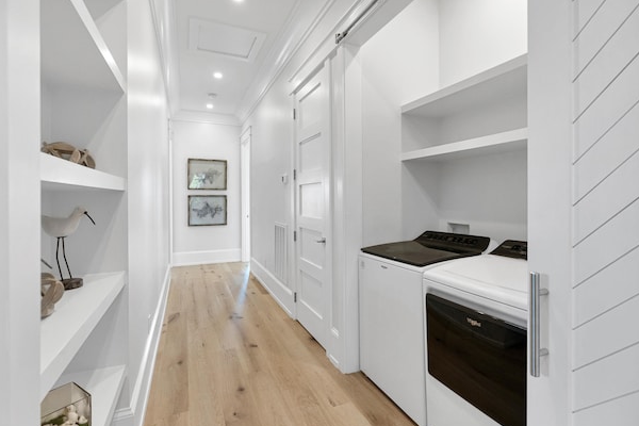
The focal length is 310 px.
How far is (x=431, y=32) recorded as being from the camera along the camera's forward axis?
2314 mm

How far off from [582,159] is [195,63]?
12.4 feet

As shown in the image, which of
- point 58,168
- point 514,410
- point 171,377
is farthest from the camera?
point 171,377

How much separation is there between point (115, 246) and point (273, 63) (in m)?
2.71

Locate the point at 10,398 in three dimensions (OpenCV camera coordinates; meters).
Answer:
(-0.47, 0.28, 0.47)

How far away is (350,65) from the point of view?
2.02 metres

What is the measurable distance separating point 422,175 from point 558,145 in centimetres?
148

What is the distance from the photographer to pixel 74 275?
1.21m

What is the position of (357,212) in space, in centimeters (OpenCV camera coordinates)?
(25, -1, 205)

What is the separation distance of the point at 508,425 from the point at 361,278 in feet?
3.48

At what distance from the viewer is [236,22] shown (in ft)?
8.88

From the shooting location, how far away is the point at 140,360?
1.68m

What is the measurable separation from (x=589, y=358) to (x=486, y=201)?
1347 mm

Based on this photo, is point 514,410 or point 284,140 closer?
point 514,410

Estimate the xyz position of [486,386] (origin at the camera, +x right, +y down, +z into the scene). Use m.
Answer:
(0.63, 0.66, 1.18)

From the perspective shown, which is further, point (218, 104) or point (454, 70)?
point (218, 104)

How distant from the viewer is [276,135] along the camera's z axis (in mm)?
3469

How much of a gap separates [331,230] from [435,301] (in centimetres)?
95

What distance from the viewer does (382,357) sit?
182cm

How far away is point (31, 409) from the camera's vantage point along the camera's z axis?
0.53m

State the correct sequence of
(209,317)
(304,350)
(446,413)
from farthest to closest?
1. (209,317)
2. (304,350)
3. (446,413)

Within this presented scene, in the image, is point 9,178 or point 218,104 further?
point 218,104

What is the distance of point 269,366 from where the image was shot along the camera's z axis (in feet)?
7.07
